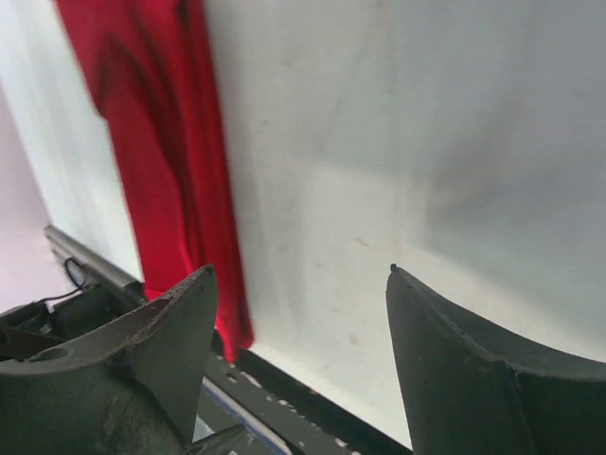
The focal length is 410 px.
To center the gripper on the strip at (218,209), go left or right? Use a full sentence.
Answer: From the hand's current position, the strip at (218,209) is to the left.
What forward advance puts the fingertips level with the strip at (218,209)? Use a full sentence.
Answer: The remaining forward travel before the fingers are even with the strip at (218,209) is 8.5 centimetres.
